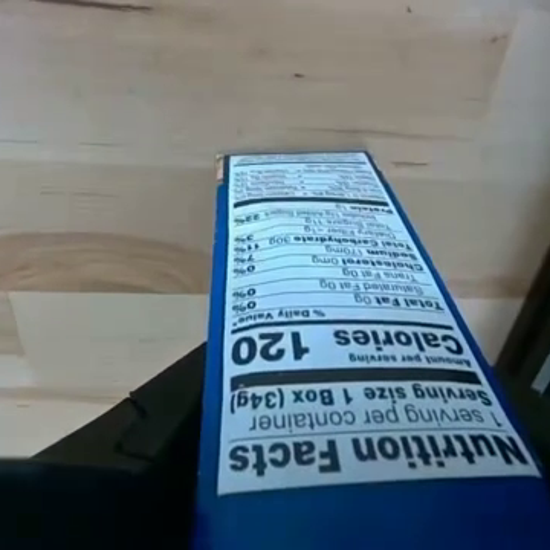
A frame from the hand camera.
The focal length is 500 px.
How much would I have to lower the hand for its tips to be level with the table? 2.3 inches
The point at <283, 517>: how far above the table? 4.1 inches
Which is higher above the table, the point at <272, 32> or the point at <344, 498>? the point at <344, 498>
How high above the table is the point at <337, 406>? 3.6 inches
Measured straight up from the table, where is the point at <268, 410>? 3.6 inches
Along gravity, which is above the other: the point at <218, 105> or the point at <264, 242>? the point at <264, 242>
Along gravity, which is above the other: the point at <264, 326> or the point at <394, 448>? the point at <394, 448>
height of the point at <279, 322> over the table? 2.9 inches
